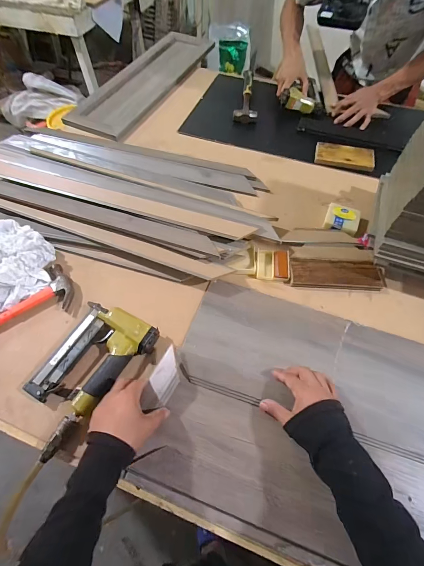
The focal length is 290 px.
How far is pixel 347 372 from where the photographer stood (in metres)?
0.504

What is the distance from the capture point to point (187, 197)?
26.27 inches

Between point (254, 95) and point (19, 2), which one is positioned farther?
point (19, 2)

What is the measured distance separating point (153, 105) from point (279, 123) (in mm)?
393

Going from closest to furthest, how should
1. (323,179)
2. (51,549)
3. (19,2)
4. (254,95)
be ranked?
1. (51,549)
2. (323,179)
3. (254,95)
4. (19,2)

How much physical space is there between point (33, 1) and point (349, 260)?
6.714 feet

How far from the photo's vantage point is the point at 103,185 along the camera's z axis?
671 mm

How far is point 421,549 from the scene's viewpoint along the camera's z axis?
286 mm

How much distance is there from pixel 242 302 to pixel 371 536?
0.365 metres

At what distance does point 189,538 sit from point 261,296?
982mm

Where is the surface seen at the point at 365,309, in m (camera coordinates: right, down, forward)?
(0.309, 0.053, 0.582)

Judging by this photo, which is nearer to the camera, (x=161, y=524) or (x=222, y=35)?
(x=161, y=524)

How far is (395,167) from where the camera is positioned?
1.925 ft

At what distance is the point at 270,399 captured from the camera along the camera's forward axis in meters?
0.461

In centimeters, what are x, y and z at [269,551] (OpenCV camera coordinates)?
(7.6, 35.4, 38.2)

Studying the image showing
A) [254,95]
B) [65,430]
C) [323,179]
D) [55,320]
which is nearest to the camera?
[65,430]

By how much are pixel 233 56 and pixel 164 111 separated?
4.089 ft

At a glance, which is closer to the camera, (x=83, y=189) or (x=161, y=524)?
(x=83, y=189)

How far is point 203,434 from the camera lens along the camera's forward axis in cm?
43.5

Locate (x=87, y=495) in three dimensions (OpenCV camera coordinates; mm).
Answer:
(-143, 244, 334)

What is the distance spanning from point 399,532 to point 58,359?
0.507 metres

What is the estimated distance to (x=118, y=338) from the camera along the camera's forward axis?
19.83 inches

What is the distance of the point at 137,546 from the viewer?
1.000 meters
